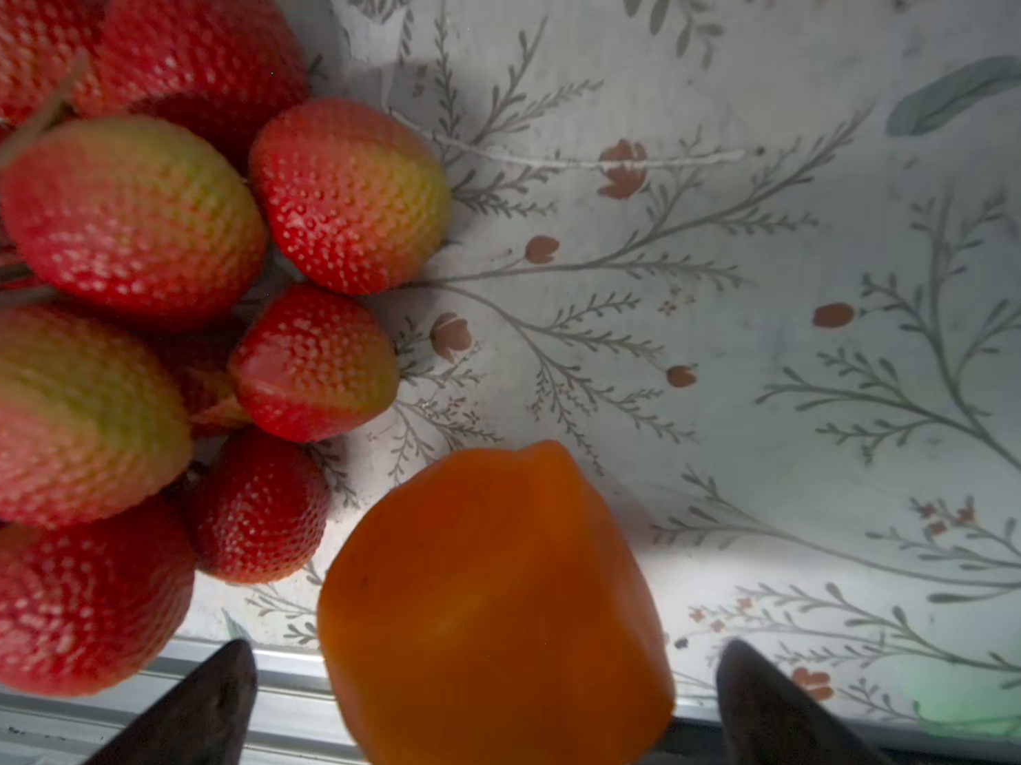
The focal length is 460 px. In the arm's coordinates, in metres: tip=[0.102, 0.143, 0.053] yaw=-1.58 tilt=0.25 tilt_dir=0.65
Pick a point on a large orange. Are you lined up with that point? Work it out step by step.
Large orange: pixel (481, 564)
Going straight down, the gripper lands at: (497, 671)
Offset right in the image: about -0.002 m
Offset up in the image: about 0.027 m
Image right, in the arm's axes = (cos(yaw), sin(yaw)) = (cos(-1.58), sin(-1.58)) = (-0.009, -1.000)
Image up, in the arm's axes = (-sin(yaw), cos(yaw)) = (1.000, -0.009)
Move = offset right * image right + offset up * image up = -0.002 * (-0.009, -1.000) + 0.027 * (1.000, -0.009) = (0.027, 0.002) m
New position = tip + move = (0.102, 0.143) + (0.027, 0.002) = (0.129, 0.145) m
Length of the move = sqrt(0.027^2 + 0.002^2) = 0.027 m
Lined up (within 0.02 m)? 0.027 >= 0.02, so no
